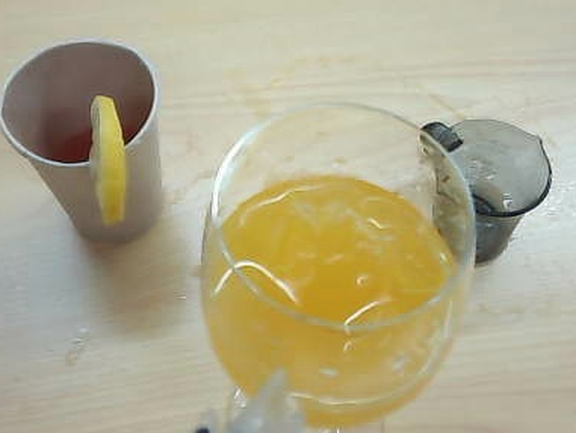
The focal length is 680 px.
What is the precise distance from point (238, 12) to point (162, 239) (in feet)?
0.601

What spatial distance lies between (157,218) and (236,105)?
94 millimetres

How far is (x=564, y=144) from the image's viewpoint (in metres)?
0.425

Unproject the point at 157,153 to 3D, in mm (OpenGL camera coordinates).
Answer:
(-66, 32, -349)

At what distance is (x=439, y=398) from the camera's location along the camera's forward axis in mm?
344

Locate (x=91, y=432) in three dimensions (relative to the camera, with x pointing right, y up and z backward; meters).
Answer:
(-0.093, -0.102, -0.331)

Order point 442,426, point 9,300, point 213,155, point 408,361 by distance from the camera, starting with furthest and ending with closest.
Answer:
1. point 213,155
2. point 9,300
3. point 442,426
4. point 408,361

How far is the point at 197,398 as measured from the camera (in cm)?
34.0

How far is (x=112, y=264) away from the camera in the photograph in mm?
375

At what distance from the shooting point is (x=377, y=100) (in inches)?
17.26

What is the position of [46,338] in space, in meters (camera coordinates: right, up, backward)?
(-0.123, -0.062, -0.353)

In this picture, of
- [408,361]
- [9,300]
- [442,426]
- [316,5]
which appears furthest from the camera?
[316,5]

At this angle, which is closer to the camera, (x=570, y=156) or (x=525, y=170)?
(x=525, y=170)

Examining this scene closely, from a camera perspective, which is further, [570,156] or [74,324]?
[570,156]

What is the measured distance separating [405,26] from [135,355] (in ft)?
0.934

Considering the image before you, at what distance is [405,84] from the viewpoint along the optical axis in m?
0.446

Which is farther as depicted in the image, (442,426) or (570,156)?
(570,156)

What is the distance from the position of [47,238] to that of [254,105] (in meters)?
0.149

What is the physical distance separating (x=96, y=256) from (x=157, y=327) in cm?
5.5

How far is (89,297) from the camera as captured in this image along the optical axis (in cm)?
36.5

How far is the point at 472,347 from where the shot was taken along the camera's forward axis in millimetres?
358

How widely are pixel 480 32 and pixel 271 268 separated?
1.126ft

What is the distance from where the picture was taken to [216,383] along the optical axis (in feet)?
1.129
